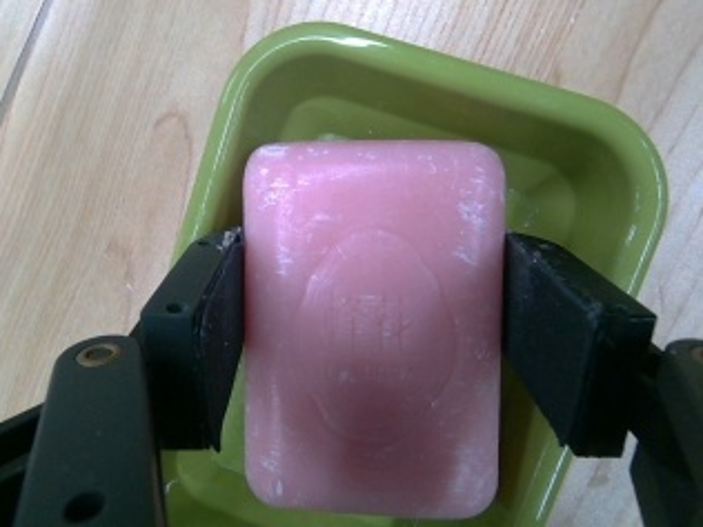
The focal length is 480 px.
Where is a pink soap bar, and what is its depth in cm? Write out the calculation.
Pixel: (372, 214)
Opposite edges: (245, 330), (499, 330)
Apparent span = 499 − 245 = 254 px
True span ≈ 4.4 cm
Distance = focal length × true span / apparent span = 480 × 4.4 / 254 = 8.3 cm
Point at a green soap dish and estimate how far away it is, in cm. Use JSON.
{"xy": [328, 83], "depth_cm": 10.8}
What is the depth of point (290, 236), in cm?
8.1
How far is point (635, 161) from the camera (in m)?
0.093
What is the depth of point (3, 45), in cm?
14.2
